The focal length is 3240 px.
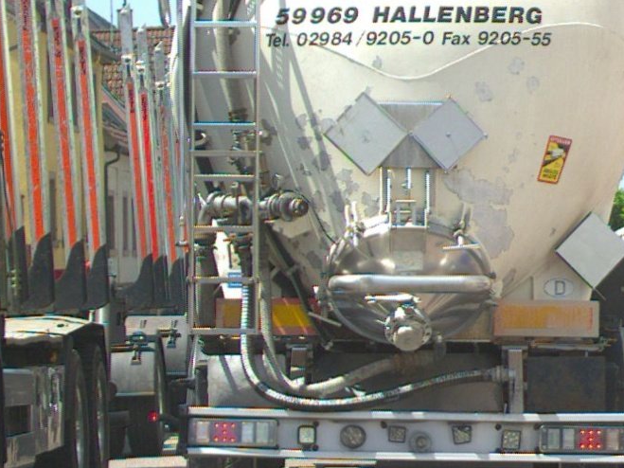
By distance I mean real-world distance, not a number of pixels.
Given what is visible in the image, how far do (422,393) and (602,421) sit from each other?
919mm

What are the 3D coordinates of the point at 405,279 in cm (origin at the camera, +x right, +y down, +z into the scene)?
(46, 22, 1588)

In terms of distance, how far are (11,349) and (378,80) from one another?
2.45 metres

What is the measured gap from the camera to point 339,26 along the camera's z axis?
1627 cm

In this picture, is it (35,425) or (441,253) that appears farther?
(35,425)

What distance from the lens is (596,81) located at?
16430 mm

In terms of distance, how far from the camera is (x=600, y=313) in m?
16.7

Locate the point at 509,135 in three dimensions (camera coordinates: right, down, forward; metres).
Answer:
(0.98, -0.49, 16.14)

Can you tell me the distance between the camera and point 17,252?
17.7m

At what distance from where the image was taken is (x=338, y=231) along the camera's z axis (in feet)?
53.8

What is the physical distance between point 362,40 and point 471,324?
1.53m

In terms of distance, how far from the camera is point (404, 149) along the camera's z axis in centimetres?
1616

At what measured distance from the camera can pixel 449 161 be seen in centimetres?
1615

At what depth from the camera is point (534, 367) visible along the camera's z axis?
55.1ft

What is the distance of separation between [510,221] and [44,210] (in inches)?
126

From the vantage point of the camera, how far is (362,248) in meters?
16.4

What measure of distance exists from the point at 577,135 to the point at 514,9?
0.73m

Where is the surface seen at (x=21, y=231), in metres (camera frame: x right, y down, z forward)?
(-1.58, -0.01, 17.79)

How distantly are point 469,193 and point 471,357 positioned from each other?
1.02 m
